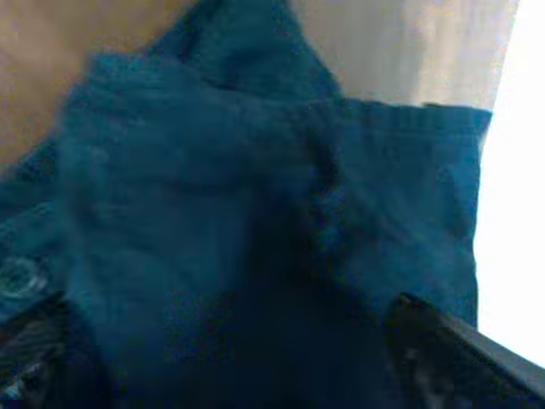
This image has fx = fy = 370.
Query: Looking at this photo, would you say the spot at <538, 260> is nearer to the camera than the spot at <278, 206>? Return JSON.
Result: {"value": false}
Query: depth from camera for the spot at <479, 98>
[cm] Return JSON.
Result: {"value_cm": 33.7}
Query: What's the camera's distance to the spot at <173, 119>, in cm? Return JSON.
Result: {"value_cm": 12.1}
